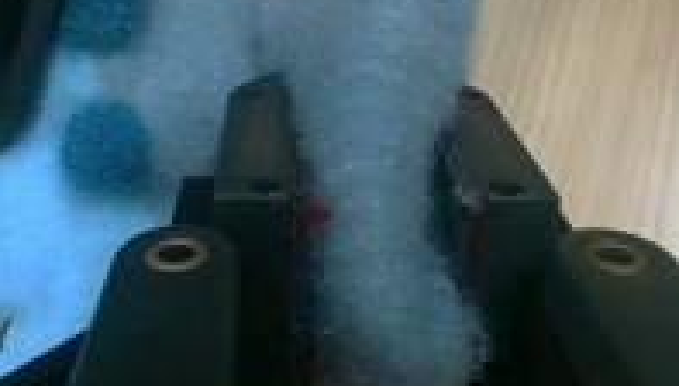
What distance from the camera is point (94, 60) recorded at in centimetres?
10.5

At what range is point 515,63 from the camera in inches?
9.23

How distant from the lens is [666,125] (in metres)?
0.221

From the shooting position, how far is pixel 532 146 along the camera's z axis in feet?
0.741

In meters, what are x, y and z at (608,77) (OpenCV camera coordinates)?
(0.080, -0.035, 0.228)

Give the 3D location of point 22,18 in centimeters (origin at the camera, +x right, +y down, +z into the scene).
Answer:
(-4.1, -2.2, 9.1)

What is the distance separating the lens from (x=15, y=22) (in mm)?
91

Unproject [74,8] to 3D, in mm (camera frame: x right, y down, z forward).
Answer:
(-39, -27, 104)

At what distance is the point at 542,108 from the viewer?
229mm

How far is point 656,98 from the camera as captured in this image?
0.224m

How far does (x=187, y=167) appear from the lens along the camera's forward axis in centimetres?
10.3

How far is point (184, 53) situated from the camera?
0.103 m

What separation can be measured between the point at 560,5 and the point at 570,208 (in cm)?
6.6
